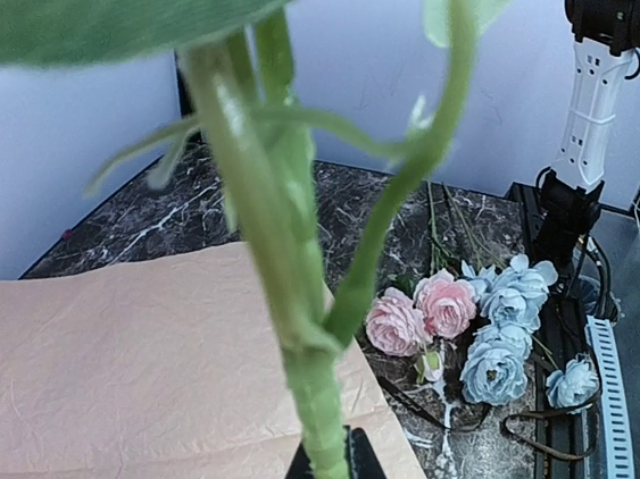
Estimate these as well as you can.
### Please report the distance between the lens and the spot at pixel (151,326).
0.423 m

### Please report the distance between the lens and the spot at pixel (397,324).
0.380 m

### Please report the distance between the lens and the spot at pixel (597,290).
0.473 m

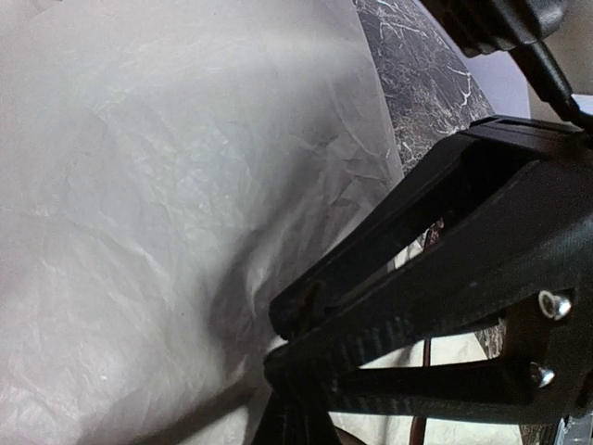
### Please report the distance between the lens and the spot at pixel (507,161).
0.064 m

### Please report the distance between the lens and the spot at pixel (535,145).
0.056 m

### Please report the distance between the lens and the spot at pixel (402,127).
0.220 m

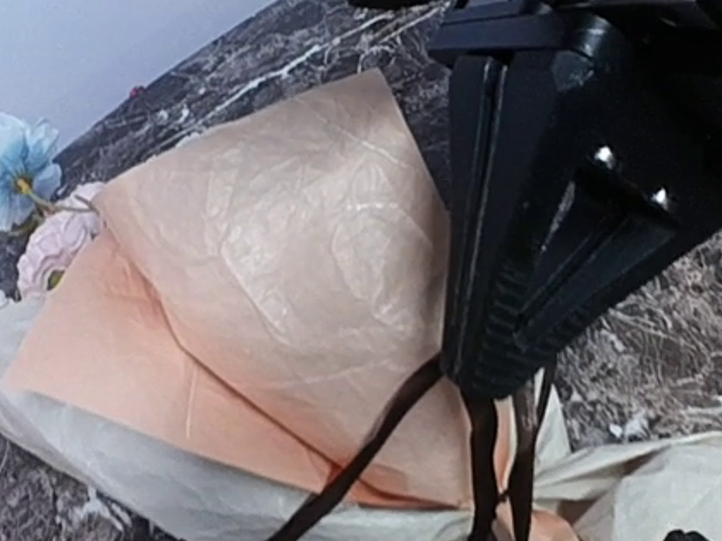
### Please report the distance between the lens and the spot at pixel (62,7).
0.488 m

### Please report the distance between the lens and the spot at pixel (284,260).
0.175 m

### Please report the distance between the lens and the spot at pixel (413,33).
0.522 m

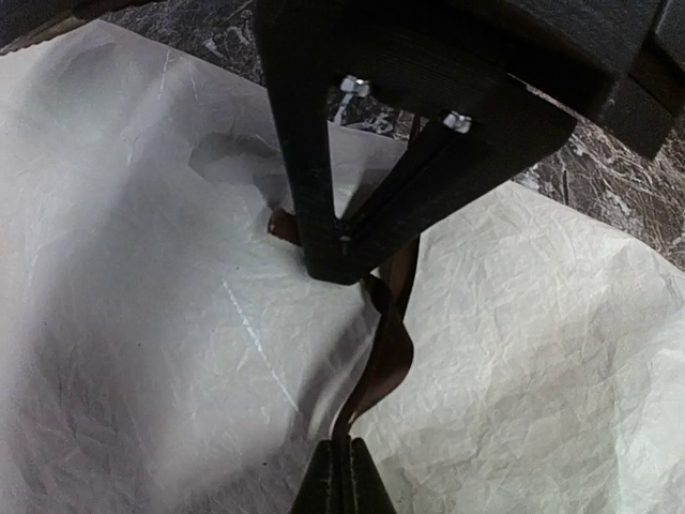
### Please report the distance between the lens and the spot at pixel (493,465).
0.093 m

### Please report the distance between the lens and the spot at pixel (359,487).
0.067 m

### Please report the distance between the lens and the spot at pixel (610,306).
0.103 m

